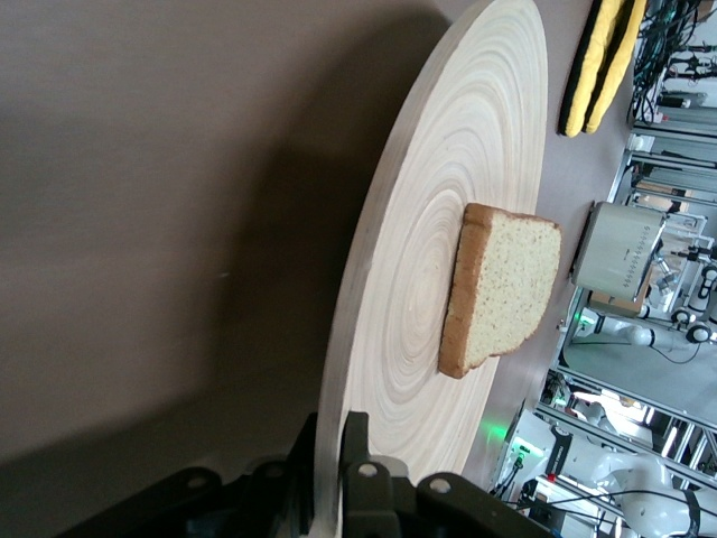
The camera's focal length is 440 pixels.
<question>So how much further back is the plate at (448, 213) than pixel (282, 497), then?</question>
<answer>0.132 m</answer>
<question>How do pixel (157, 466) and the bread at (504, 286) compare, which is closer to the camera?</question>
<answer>pixel (157, 466)</answer>
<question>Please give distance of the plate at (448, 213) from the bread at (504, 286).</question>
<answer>0.088 m</answer>
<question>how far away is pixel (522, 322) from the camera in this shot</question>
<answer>0.338 m</answer>
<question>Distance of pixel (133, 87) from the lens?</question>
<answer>0.103 m</answer>
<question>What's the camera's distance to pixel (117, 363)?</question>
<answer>0.122 m</answer>
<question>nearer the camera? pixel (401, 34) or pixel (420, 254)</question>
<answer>pixel (401, 34)</answer>
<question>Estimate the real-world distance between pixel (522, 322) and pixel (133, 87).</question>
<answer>0.308 m</answer>
